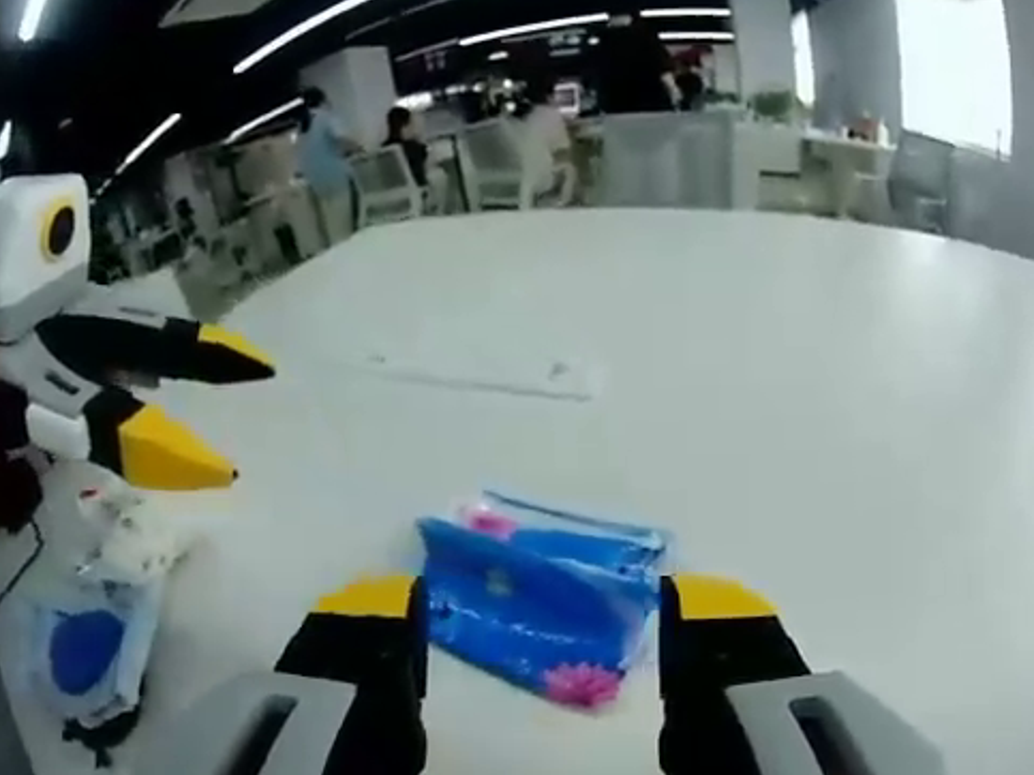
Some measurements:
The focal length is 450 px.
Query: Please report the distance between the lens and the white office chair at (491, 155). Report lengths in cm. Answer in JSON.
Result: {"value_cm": 254.5}
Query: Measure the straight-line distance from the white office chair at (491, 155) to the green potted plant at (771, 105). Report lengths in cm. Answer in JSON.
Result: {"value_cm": 204.5}
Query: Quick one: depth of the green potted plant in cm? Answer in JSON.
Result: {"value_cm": 248.9}
